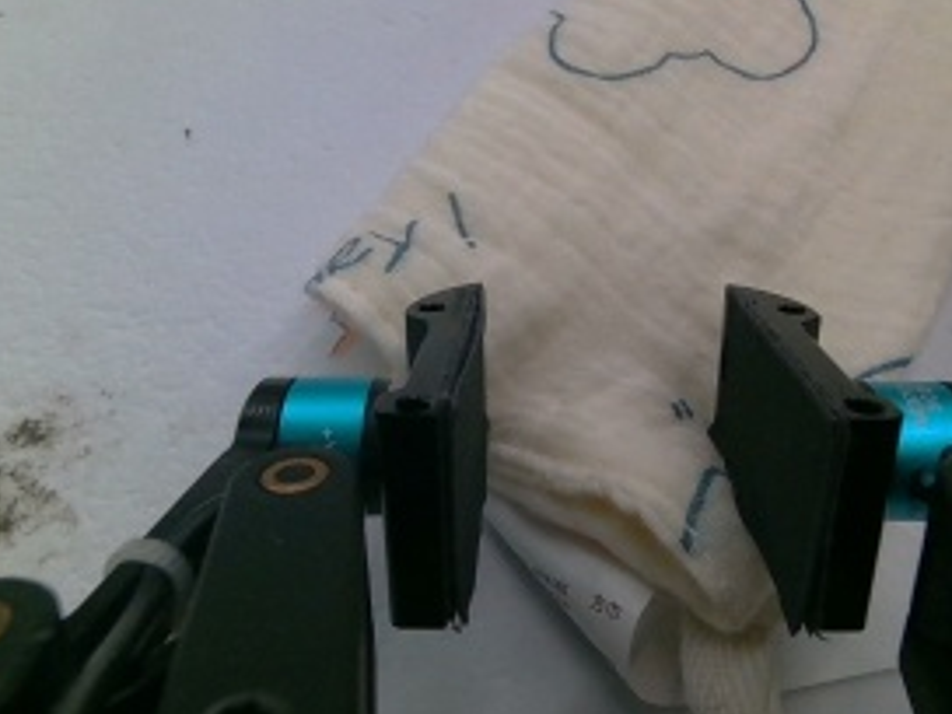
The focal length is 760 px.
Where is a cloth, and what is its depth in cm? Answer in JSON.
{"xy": [750, 124], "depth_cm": 13.1}
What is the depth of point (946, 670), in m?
0.065
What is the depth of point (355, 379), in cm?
8.3
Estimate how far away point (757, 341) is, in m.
0.085
